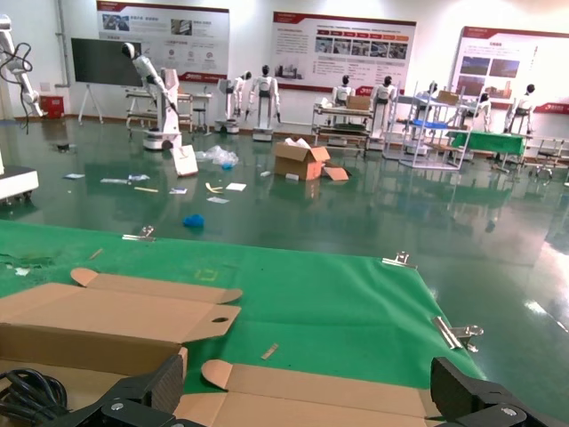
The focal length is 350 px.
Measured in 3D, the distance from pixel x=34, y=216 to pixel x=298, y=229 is 6.9 ft.
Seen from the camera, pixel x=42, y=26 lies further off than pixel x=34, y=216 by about 11.2 ft.
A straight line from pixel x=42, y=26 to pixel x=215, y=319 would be 25.9 ft long.
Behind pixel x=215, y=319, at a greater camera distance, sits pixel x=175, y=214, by 8.1 ft.
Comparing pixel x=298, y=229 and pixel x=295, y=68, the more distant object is pixel x=295, y=68.
